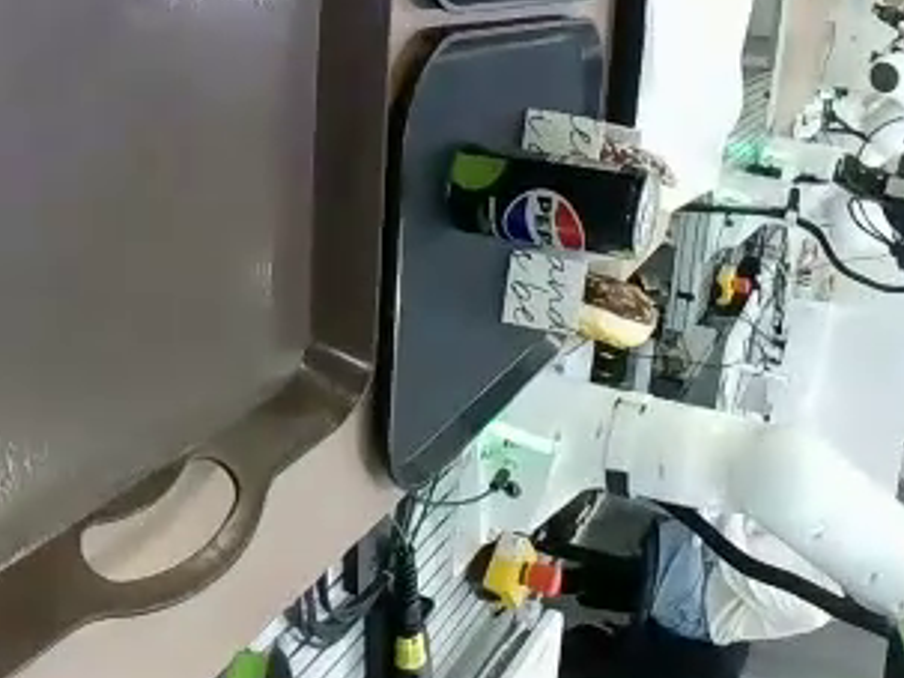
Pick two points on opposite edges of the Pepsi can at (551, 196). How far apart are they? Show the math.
Physical span ≈ 4.8 cm
Opposite edges: (546, 247), (556, 161)
Apparent span = √((556 − 546)² + (247 − 161)²) = 87 px
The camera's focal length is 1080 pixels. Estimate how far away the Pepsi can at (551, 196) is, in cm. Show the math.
Distance from the camera = focal length × physical span / apparent span = 1080 × 4.8 / 87 = 59.6 cm
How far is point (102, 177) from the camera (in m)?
0.34
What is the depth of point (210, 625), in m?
0.46
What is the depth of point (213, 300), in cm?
41.3
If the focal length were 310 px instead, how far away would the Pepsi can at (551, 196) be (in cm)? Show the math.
Distance from the camera = focal length × physical span / apparent span = 310 × 4.8 / 87 = 17.1 cm
